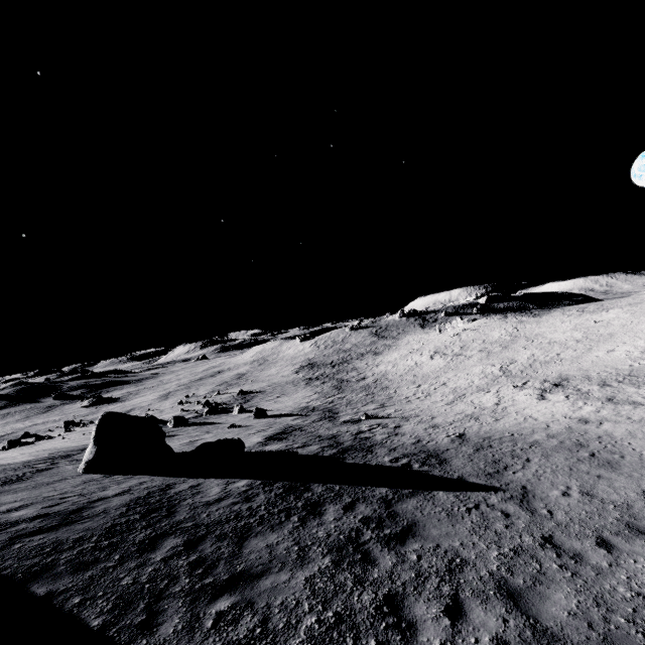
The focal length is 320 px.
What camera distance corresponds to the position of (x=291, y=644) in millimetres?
4961

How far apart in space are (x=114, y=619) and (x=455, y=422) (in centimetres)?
1770

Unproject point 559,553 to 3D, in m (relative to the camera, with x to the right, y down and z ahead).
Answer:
(5.00, 4.87, 6.79)

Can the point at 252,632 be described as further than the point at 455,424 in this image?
No

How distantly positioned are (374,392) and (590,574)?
1366 inches

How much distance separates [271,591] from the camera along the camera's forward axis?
611 centimetres

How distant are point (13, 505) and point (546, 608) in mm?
14494

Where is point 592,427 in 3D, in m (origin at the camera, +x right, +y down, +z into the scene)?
(12.25, 4.79, 14.66)

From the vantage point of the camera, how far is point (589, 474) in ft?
33.9

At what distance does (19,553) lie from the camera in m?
7.39

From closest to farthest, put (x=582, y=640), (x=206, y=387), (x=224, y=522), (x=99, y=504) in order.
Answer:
(x=582, y=640) < (x=224, y=522) < (x=99, y=504) < (x=206, y=387)

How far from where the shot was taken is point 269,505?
966cm

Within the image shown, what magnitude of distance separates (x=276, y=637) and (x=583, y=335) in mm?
44595

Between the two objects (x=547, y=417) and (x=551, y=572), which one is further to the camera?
(x=547, y=417)

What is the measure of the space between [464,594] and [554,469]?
7.45 m

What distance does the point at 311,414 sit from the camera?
1184 inches

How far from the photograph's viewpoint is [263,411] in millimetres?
31625

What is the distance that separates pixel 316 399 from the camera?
137 feet

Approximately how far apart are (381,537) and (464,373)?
3523 centimetres

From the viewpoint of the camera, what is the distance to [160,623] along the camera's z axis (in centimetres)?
541

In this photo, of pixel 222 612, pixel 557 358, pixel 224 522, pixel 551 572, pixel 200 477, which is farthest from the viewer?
pixel 557 358

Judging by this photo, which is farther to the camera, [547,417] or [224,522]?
[547,417]

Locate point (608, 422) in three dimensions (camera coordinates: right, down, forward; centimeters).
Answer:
(1320, 463, 1490)
